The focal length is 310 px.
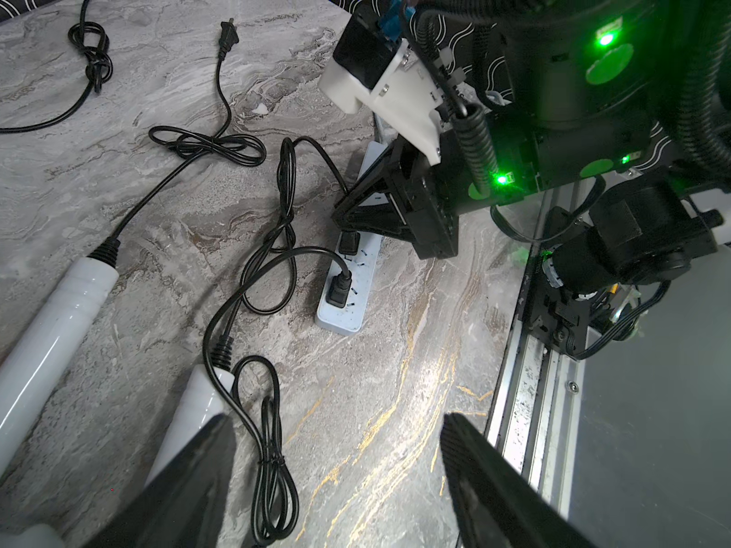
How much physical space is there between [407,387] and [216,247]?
0.233 meters

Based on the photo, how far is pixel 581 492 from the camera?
31.9cm

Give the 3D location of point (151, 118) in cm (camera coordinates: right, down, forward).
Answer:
(-25.5, -17.3, 33.7)

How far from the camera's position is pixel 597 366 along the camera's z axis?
1.242 feet

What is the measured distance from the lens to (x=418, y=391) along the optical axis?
1.020 feet

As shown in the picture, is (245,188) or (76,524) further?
(245,188)

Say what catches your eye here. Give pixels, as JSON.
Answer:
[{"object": "bundled cord", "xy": [270, 451]}]

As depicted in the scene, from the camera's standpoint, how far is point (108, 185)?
29.4 centimetres

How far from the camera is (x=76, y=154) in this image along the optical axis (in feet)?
0.972

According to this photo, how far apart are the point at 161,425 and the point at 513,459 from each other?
0.316 meters

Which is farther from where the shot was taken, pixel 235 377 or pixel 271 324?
pixel 271 324

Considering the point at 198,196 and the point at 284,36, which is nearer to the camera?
the point at 198,196

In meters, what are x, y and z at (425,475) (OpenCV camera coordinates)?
(0.051, 0.166, 0.285)

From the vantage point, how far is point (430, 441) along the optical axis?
29.7 centimetres

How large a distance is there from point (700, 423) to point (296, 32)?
716 millimetres

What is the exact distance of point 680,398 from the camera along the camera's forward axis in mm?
396

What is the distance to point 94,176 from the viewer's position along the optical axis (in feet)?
0.963

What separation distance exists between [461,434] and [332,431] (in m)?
0.216
